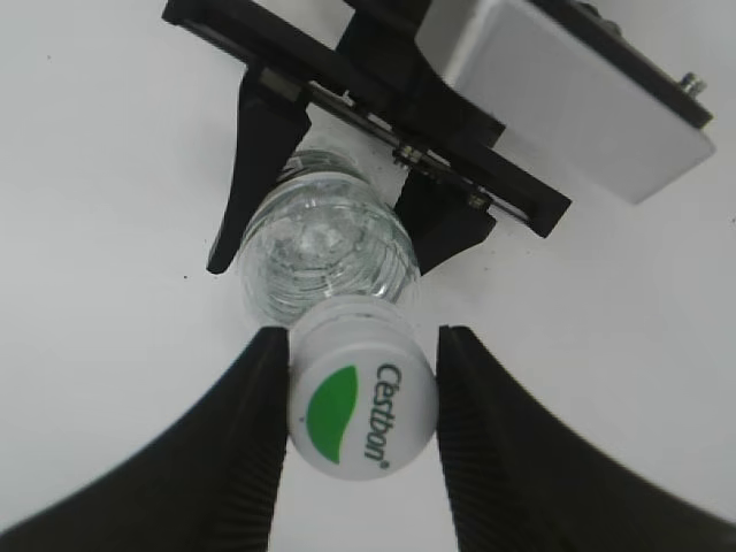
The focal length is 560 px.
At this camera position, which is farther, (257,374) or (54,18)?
(54,18)

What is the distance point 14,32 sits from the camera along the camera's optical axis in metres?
0.252

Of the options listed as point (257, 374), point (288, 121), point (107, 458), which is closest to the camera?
point (257, 374)

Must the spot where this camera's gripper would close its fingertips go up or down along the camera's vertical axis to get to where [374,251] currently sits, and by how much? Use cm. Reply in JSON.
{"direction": "up", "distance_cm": 2.7}

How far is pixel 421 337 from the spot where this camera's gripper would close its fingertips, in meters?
0.223

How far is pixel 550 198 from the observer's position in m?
0.240

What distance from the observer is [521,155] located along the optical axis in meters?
0.320

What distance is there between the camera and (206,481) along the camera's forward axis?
0.069 m

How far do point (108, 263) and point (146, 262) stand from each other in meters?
0.018

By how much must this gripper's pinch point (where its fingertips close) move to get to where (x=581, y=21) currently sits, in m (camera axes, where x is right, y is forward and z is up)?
(0.048, 0.007, 0.078)

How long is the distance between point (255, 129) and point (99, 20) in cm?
12.4

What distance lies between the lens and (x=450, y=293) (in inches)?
13.24

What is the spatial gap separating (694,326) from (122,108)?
36.9cm

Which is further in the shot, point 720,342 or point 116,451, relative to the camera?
point 720,342

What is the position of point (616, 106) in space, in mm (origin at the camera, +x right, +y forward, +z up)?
(58, 135, 35)

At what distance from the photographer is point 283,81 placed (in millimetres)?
203

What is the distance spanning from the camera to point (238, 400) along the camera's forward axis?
8.8 cm

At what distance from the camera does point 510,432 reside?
0.080 metres

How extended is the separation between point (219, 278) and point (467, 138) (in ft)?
0.541

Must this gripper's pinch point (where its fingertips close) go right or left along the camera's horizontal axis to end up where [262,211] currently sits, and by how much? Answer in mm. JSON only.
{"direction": "left", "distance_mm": 37}

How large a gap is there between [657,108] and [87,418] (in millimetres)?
310

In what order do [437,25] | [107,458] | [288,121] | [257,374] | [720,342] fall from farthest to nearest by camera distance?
[720,342], [107,458], [288,121], [437,25], [257,374]

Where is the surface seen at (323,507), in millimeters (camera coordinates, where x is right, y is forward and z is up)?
(-30, 364, -162)

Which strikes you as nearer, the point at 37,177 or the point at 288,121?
the point at 288,121

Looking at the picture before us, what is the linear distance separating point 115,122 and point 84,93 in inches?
0.70

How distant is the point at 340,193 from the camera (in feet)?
0.633

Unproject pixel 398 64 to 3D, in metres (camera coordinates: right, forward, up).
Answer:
(0.009, 0.182, 0.061)
